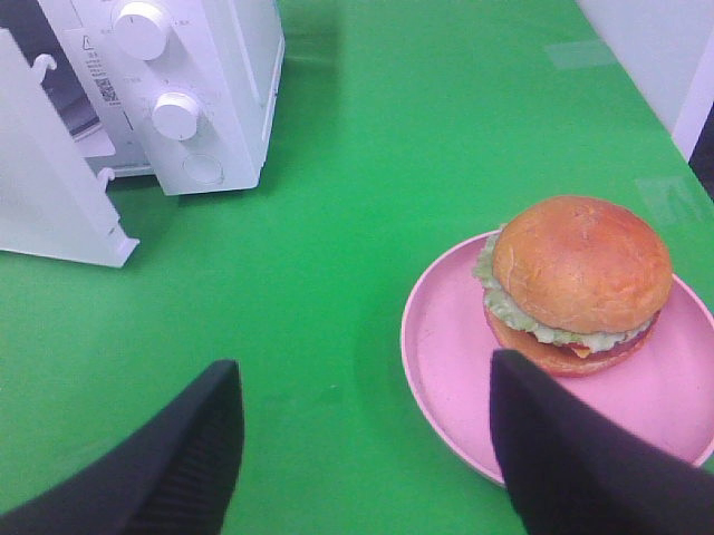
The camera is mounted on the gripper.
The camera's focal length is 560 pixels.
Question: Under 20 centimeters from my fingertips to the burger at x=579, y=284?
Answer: no

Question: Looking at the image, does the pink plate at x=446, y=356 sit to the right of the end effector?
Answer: yes

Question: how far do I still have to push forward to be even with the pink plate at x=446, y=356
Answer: 247 millimeters

